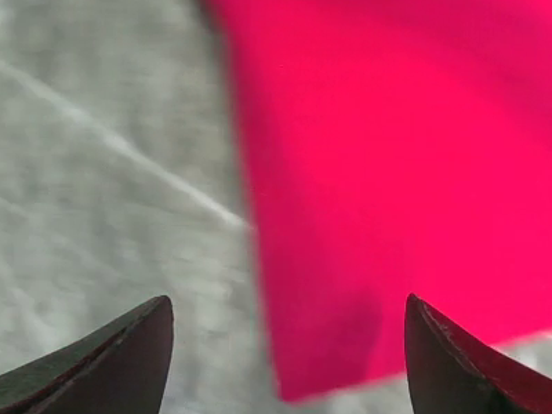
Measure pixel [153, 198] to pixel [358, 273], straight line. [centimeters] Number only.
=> 7.2
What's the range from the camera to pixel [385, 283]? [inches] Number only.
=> 7.4
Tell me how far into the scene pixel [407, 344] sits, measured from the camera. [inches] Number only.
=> 5.5
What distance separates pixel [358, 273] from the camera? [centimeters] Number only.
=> 18.6
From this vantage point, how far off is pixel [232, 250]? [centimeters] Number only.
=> 17.8
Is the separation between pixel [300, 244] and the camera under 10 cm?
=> No.
